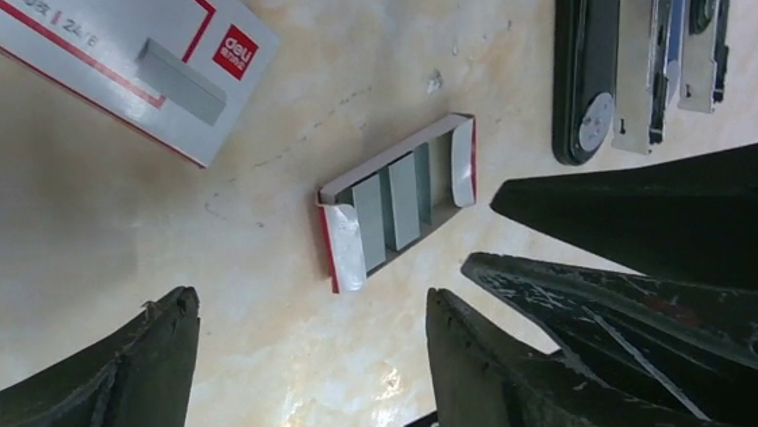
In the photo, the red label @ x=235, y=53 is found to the left of the gripper.
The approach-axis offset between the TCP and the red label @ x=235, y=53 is 0.043 metres.
